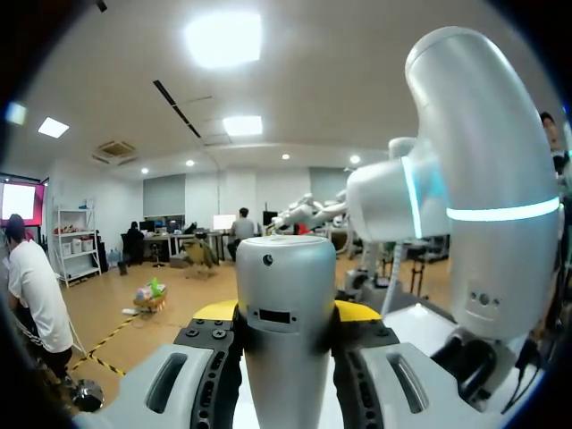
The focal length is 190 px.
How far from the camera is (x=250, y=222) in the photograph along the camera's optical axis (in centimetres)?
380.5

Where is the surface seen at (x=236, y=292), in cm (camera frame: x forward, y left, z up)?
(257.1, 79.8, -105.3)

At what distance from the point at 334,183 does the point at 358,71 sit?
11.234ft

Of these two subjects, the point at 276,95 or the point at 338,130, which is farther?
the point at 338,130

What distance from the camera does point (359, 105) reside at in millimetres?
2266

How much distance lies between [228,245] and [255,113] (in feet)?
8.845

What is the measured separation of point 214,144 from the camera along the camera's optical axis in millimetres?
3423

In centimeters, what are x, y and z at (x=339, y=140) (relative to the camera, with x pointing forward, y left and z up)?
(359.4, -100.5, 167.0)

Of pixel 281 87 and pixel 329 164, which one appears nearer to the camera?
pixel 281 87

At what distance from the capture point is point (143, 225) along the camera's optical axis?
4.118 meters

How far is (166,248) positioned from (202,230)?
1157mm

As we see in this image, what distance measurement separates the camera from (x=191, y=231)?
4.339 metres

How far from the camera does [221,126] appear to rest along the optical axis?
8.937 ft

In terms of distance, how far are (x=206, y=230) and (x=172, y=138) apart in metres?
2.400

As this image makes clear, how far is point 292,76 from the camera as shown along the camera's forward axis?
167.6cm

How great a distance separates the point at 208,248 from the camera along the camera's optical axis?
10.332ft

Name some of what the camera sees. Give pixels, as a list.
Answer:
- silver probe [288,277]

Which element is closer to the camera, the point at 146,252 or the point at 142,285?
the point at 142,285
